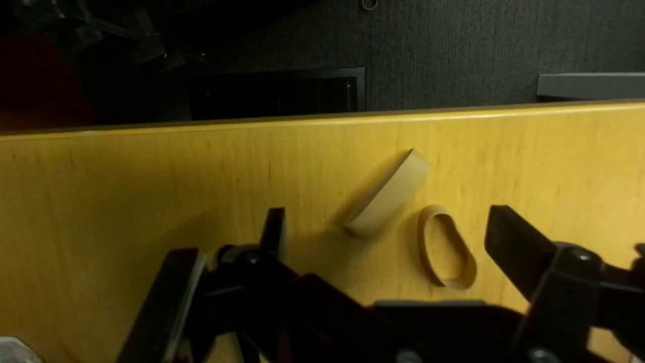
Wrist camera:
Camera-to-tan strip at [462, 281] range? -> Estimated at 0.223 metres.
Does the tan strip at [462, 281] measure less than 0.05 metres from side to side? -> Yes
